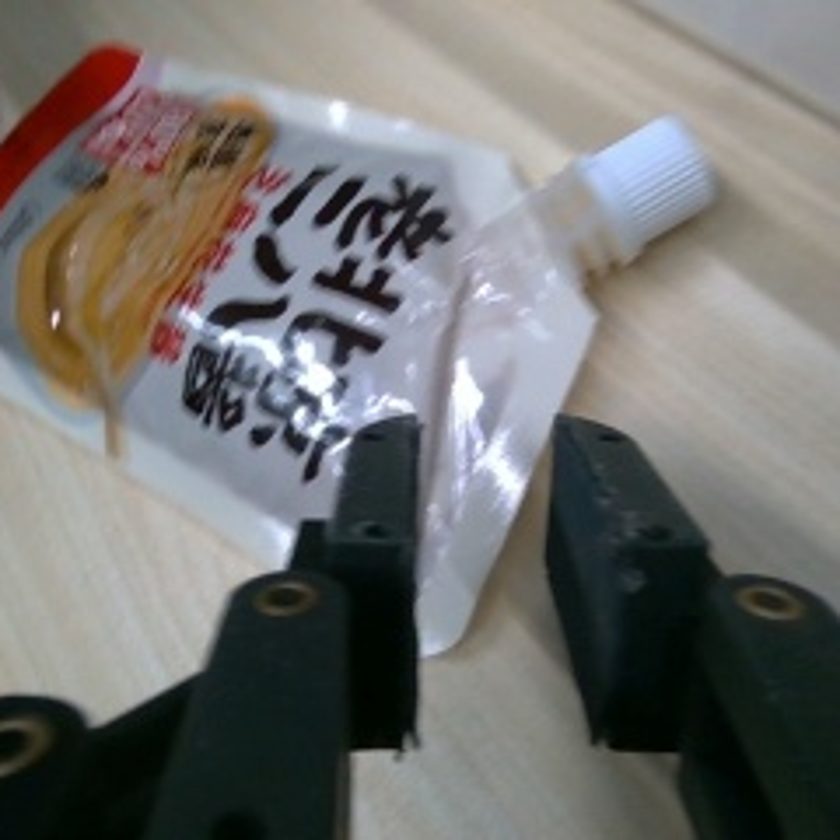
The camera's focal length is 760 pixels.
(1) Which way along the image's horizontal axis does the white screw cap at pixel (x=649, y=176) need to go to meet the packet? Reply with left or right.
Solution: Left
(2) So the gripper opens to 4.9 centimeters. Is the white screw cap at pixel (x=649, y=176) narrow enough for it?
Solution: Yes
